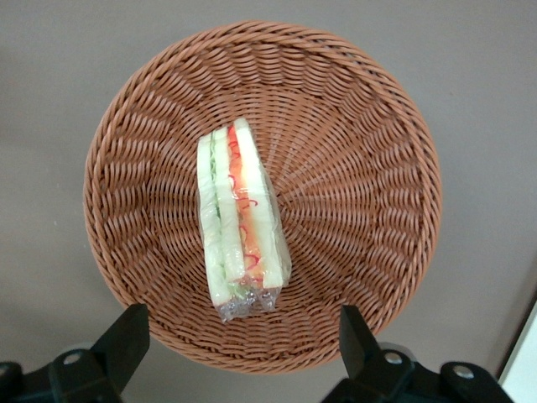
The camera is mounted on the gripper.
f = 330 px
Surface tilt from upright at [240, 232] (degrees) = 46 degrees
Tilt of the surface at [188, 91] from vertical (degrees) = 29 degrees
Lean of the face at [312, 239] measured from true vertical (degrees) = 86 degrees
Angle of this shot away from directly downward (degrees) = 10 degrees
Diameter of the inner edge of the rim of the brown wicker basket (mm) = 271mm
